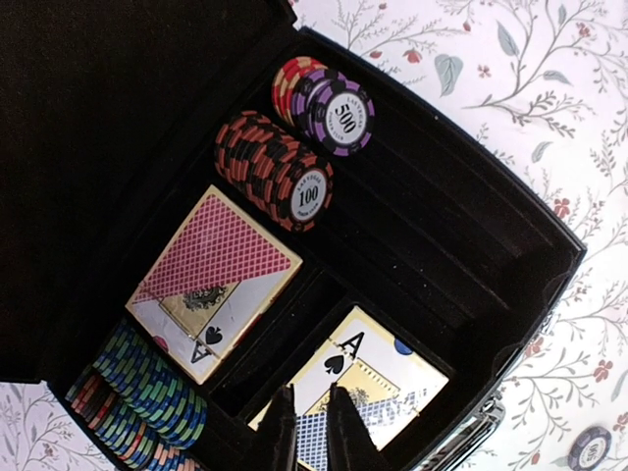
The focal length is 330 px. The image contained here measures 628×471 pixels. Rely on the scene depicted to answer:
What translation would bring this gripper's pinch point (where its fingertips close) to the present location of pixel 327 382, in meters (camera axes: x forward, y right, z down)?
(0.064, 0.008, 0.025)

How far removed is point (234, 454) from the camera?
0.535 feet

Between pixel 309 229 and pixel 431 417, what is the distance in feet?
0.390

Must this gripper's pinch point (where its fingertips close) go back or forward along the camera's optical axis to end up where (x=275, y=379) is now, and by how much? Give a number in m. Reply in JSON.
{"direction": "forward", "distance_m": 0.069}

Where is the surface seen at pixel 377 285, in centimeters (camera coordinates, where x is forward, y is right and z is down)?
(16.4, 3.3, 2.7)

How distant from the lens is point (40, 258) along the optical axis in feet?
0.467

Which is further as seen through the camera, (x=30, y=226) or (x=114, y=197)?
(x=114, y=197)

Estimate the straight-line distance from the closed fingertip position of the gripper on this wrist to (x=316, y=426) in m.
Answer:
0.082

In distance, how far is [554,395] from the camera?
6.44 inches

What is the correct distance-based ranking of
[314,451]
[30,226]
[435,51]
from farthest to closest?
1. [435,51]
2. [314,451]
3. [30,226]

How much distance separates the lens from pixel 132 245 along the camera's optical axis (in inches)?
6.40

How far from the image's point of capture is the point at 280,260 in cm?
16.5

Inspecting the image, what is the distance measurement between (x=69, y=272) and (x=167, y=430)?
0.350 ft

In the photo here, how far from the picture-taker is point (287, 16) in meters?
0.160

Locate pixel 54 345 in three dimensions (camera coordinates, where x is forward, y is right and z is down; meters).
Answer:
(0.164, -0.167, 0.075)

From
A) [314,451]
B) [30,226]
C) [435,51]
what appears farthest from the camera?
[435,51]

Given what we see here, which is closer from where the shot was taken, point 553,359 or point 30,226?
point 30,226

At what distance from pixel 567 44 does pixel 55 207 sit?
1.173 feet

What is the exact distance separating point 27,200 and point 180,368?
0.399ft

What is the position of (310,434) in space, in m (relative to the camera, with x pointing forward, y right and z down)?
(0.157, 0.000, 0.109)

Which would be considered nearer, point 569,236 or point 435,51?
point 569,236

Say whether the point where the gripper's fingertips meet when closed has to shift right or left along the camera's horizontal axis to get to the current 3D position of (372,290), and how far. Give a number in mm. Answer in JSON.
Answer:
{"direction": "right", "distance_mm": 30}

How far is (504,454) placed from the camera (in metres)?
0.164

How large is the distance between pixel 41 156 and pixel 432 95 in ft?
0.715

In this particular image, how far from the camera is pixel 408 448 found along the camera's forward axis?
0.468ft

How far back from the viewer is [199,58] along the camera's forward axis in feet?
0.495
